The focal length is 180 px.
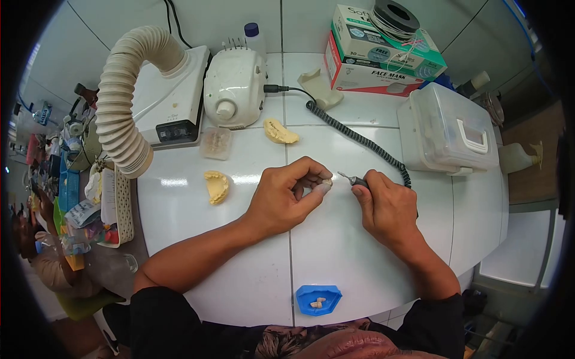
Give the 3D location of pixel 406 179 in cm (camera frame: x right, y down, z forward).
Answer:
(22.8, 1.0, 30.8)

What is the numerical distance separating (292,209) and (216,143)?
0.184 metres

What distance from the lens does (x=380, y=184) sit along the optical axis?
25.3cm

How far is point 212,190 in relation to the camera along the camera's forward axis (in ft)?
0.985

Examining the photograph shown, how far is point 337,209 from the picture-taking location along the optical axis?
310mm

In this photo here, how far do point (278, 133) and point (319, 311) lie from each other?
343 mm

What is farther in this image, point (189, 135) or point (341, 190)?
point (341, 190)

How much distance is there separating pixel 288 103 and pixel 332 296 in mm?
377

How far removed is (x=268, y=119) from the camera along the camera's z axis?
316mm

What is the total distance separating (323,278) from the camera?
11.42 inches

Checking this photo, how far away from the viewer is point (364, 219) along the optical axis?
264 millimetres

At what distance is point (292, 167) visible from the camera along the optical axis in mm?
240

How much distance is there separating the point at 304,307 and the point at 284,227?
0.605ft

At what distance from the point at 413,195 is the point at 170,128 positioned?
0.421 m

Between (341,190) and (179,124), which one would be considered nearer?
(179,124)

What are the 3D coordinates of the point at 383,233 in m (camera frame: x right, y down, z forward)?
(0.140, 0.088, 0.238)

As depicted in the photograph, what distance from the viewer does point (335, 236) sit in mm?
302

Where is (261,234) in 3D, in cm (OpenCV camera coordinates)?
(-4.0, 8.6, 24.7)

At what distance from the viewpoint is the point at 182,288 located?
227mm

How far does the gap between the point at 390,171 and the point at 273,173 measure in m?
0.229
